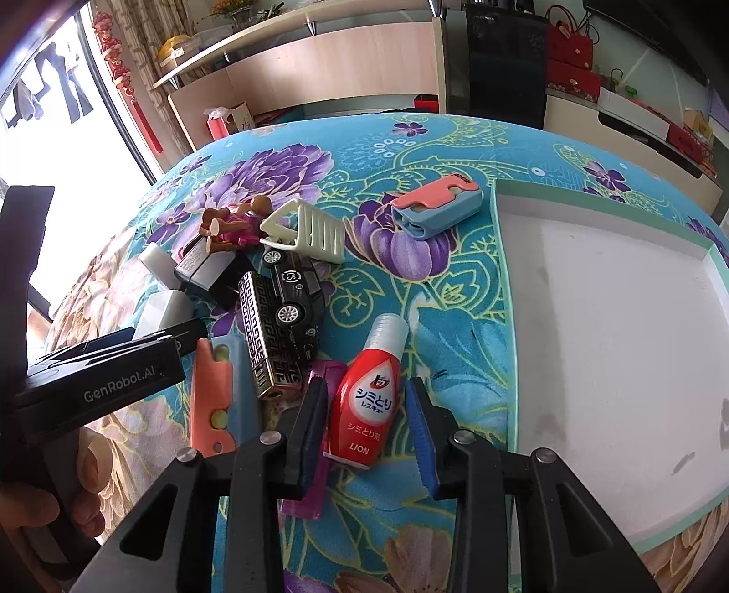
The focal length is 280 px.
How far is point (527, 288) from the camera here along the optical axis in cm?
14.9

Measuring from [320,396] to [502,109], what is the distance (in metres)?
1.28

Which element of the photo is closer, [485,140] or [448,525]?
[448,525]

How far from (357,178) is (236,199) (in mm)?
134

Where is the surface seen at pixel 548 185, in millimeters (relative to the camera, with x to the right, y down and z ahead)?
(136, -94, 156)

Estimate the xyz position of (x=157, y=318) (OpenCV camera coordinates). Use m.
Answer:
(-0.142, 0.003, 0.154)

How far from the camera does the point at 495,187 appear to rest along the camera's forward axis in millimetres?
159

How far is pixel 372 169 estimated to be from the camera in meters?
0.24

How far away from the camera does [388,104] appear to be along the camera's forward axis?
120.2cm

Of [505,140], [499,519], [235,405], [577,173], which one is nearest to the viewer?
[499,519]

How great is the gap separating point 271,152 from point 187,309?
0.26 m

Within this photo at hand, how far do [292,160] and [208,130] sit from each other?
1.31 metres

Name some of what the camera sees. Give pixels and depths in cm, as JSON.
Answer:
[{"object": "red stain-remover bottle", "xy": [365, 406], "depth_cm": 11.1}, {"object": "patterned bar", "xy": [269, 338], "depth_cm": 13.7}, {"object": "cream clip", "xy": [310, 233], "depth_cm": 15.1}, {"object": "coral-blue cutter", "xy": [438, 205], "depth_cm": 18.1}, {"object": "black toy car", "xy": [296, 292], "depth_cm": 14.1}]

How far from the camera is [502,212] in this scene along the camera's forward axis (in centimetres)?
18.5

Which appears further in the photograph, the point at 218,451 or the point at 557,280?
the point at 557,280

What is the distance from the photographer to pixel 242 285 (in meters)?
0.16

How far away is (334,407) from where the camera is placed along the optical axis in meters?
0.11

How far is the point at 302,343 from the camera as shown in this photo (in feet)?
0.44
